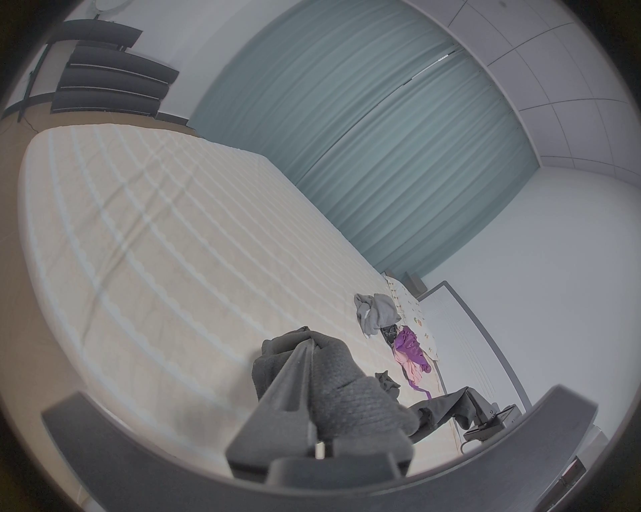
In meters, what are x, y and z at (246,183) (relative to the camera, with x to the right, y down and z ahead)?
(-0.319, -0.313, 0.682)

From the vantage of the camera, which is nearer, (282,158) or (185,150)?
(185,150)

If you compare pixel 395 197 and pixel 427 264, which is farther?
pixel 427 264

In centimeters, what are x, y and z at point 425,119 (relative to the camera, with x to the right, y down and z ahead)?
(97.5, -126.4, 118.8)

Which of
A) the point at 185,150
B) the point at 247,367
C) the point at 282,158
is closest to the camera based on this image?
the point at 247,367

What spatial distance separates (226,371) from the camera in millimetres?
213

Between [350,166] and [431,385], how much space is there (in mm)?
1780

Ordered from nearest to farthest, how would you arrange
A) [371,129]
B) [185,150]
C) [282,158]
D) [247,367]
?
[247,367] < [185,150] < [371,129] < [282,158]

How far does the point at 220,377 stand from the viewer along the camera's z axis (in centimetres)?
20.0

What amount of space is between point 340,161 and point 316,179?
28.5 centimetres

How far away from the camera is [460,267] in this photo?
1.441 m

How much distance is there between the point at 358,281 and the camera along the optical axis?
3.040 feet

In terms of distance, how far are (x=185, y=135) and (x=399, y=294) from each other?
5.450 ft

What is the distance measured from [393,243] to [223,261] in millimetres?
1686

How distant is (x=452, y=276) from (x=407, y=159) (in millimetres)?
1214

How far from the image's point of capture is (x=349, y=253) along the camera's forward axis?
3.804 feet

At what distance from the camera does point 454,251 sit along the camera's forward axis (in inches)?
64.55

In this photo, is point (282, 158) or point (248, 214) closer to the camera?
point (248, 214)

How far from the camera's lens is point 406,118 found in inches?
48.02

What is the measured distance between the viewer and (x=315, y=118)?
1.345 m

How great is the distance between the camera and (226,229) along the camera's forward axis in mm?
418

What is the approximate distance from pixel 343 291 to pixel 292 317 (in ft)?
1.129

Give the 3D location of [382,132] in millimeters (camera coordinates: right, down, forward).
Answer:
(569, -1119, 1315)
